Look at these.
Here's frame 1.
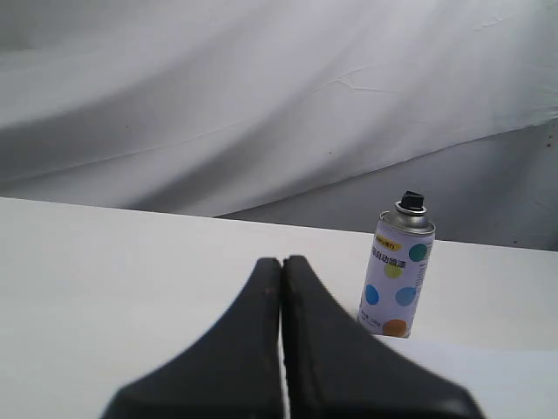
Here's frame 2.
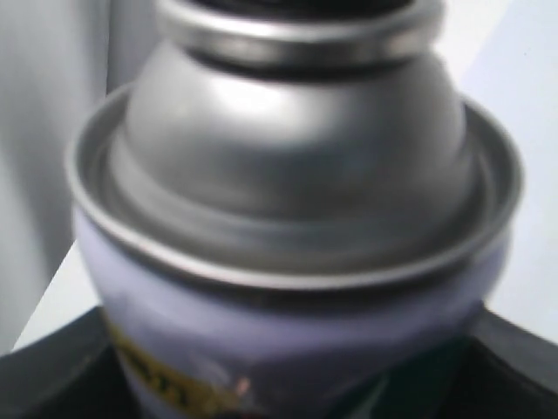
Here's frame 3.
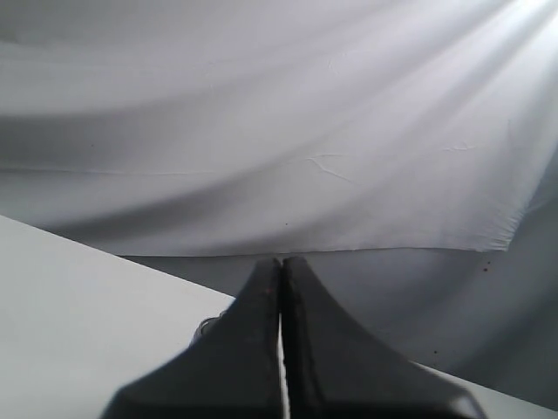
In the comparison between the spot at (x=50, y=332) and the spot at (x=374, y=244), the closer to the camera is the spot at (x=50, y=332).
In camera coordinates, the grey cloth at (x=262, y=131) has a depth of 89.8 cm.
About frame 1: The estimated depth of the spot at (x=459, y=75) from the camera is 93.0 cm.
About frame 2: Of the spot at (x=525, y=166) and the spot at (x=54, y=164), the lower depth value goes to the spot at (x=525, y=166).
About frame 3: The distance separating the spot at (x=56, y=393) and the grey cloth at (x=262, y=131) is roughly 60.4 cm.
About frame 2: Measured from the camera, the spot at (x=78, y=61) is 64.5 cm away.
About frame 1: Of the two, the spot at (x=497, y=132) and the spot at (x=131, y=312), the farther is the spot at (x=497, y=132).
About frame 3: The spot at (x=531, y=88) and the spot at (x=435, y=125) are 22.1 cm apart.
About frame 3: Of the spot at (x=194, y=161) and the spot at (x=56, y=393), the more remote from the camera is the spot at (x=194, y=161).
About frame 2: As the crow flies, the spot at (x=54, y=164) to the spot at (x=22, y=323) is 32.9 cm.
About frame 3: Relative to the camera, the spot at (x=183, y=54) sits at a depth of 84.2 cm.
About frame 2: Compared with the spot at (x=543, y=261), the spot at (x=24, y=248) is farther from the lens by 53.2 cm.
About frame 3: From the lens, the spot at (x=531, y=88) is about 94.1 cm away.
